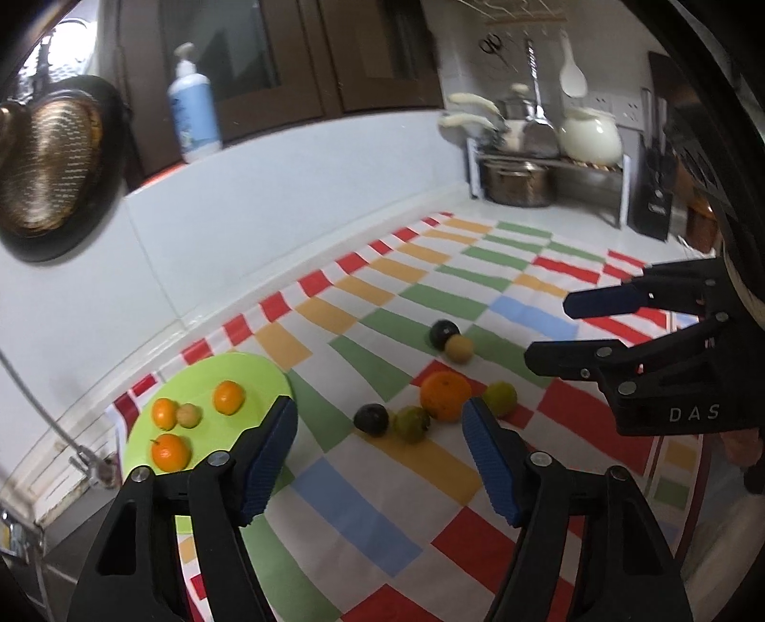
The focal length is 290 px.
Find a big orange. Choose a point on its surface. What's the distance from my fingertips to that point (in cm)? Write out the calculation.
Where the fingertips would meet: at (378, 401), depth: about 13.1 cm
Big orange: at (444, 392), depth: about 21.2 cm
Ahead = object depth - fingertip depth = 21.2 - 13.1 = 8.1 cm
Right of the fingertips: about 4.9 cm
Down from the fingertips: about 1.5 cm
Total distance = sqrt(ahead^2 + right^2 + down^2) = sqrt(8.1^2 + 4.9^2 + 1.5^2) = 9.6 cm
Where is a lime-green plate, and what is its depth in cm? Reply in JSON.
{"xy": [261, 379], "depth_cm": 28.5}
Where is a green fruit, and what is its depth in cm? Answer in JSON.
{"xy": [500, 396], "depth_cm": 21.0}
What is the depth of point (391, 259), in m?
0.482
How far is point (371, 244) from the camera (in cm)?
51.6
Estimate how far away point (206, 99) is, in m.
0.252
